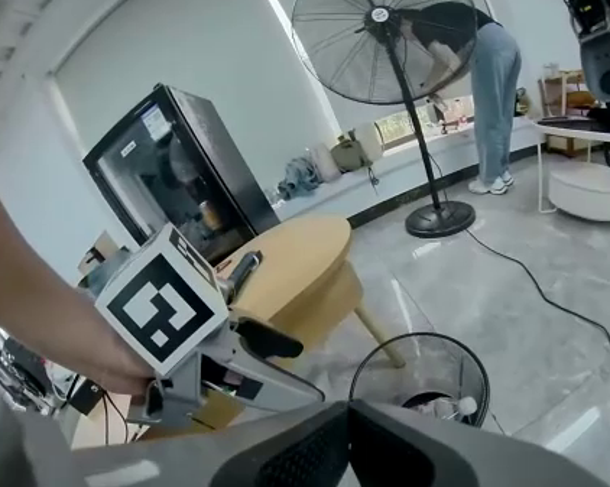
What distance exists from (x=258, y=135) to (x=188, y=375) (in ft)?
5.530

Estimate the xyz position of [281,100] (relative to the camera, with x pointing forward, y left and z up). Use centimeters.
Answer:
(147.8, 19.1, 99.4)

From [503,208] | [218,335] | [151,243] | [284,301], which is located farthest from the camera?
[503,208]

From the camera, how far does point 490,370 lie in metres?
0.380

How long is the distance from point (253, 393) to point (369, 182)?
1.503m

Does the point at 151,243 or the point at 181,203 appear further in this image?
the point at 181,203

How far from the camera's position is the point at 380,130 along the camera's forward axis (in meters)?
1.574

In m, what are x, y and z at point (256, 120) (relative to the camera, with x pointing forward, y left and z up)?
(1.523, 0.353, 0.861)

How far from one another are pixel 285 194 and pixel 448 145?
1216 mm

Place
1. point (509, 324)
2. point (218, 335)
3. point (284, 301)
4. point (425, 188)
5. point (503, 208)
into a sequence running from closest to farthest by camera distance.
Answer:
point (218, 335), point (284, 301), point (509, 324), point (503, 208), point (425, 188)

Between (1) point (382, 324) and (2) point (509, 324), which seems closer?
(2) point (509, 324)

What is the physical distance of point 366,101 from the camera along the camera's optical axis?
0.931 meters

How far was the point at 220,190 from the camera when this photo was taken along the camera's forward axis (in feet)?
2.480

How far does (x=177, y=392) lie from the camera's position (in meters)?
0.127

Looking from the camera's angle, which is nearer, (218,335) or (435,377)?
(218,335)

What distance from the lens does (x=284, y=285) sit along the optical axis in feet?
1.216

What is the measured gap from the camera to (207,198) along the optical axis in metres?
0.769

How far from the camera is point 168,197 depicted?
0.744m

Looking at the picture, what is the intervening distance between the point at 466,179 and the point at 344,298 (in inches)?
66.64

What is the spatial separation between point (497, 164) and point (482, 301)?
3.407ft

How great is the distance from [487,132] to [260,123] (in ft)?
4.747

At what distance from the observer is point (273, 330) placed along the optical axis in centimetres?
24.7

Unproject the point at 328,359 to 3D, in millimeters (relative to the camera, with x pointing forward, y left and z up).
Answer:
(717, -76, -417)
